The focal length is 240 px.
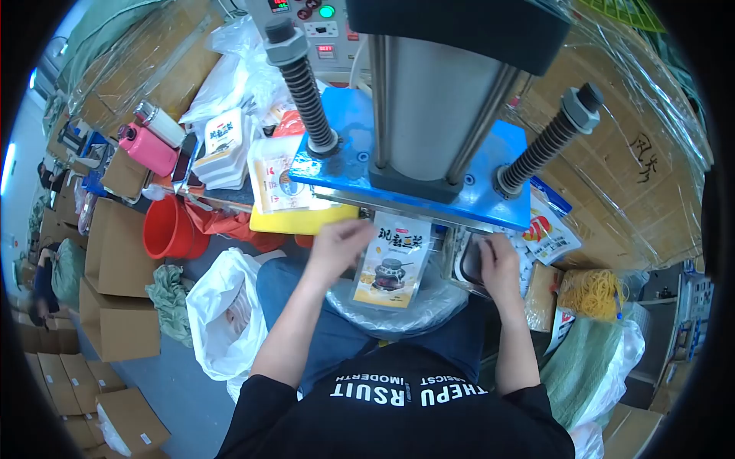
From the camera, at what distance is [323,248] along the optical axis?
31.7cm

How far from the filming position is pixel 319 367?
41.7cm

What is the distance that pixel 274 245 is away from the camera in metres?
1.117

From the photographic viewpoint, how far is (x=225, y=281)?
2.223 ft

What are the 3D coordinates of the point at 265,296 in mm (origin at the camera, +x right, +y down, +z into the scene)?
(-219, 162, 485)

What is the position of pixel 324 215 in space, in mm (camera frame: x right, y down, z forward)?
(-64, -18, 406)

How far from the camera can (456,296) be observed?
46.3cm

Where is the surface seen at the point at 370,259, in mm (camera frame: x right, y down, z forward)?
(13, 51, 348)

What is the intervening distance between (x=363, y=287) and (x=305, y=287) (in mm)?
90

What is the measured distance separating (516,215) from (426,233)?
187 millimetres

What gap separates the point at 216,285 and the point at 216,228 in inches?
7.74

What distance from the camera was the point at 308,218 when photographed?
407 mm

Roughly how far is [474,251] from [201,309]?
83.0cm

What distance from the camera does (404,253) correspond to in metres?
0.352

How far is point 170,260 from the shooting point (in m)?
1.236

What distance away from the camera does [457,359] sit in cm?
41.8
